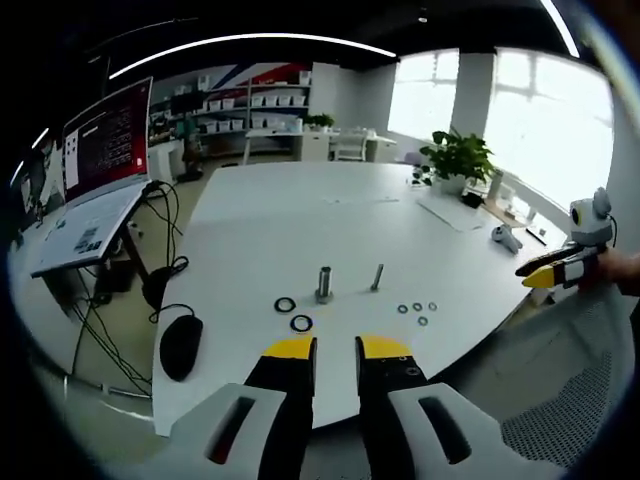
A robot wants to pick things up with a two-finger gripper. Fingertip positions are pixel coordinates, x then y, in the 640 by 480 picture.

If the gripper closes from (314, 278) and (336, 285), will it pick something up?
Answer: Yes

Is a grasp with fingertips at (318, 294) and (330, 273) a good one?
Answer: Yes

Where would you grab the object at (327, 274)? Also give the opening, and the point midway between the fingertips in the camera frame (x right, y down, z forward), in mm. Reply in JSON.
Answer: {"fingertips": [[315, 287], [334, 280]], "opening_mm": 37, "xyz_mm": [-12, 70, 346]}

